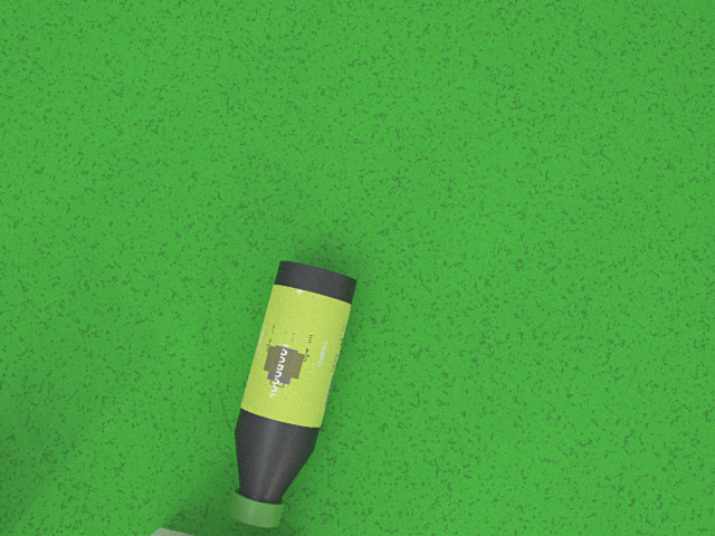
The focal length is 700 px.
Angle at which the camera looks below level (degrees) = 83
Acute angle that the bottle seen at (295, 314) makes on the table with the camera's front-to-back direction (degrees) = 13
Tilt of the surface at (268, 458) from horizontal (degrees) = 21
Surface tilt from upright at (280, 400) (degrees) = 90
